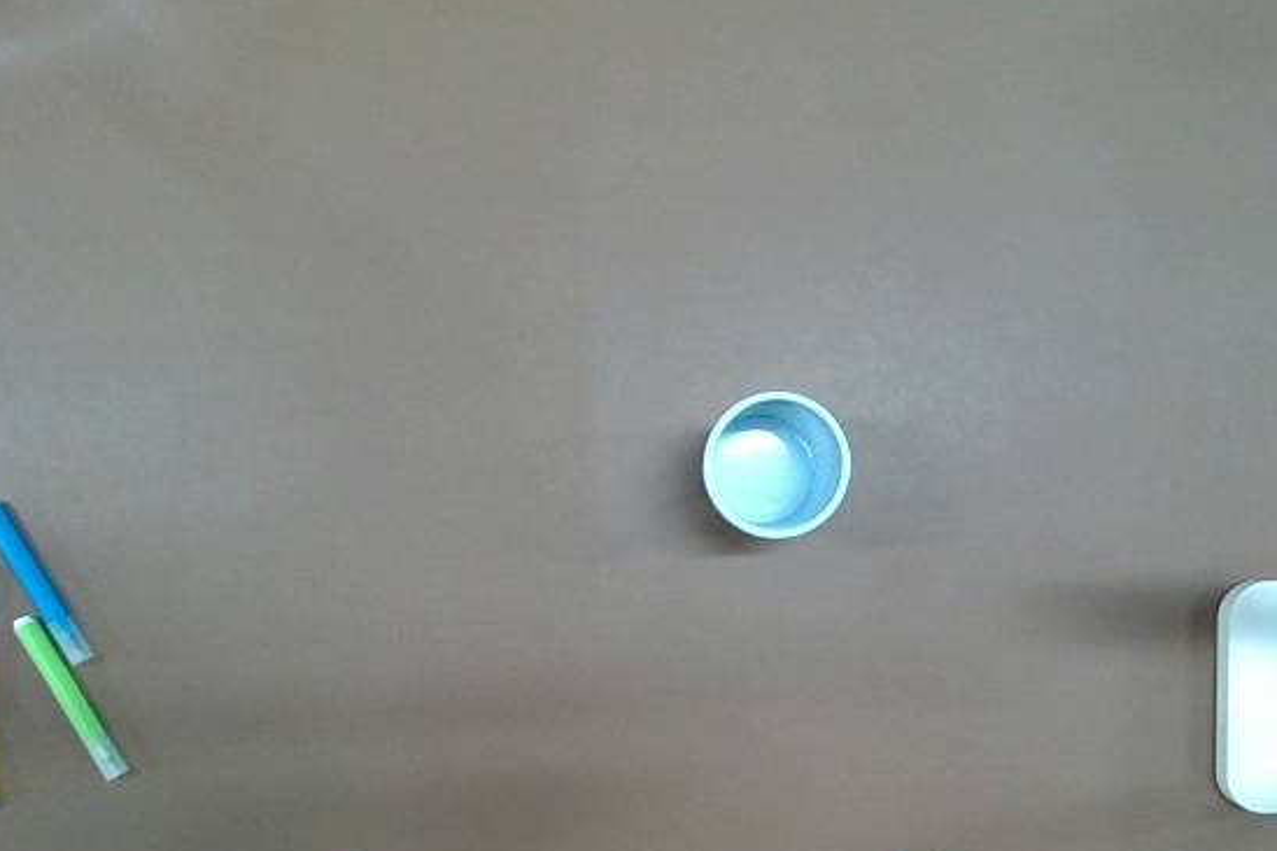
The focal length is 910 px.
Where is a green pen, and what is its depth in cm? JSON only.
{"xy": [50, 665], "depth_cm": 63.6}
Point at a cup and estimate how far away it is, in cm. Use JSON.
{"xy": [774, 467], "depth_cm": 63.9}
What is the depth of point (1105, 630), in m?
0.655
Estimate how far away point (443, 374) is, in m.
0.641
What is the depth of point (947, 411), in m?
0.647
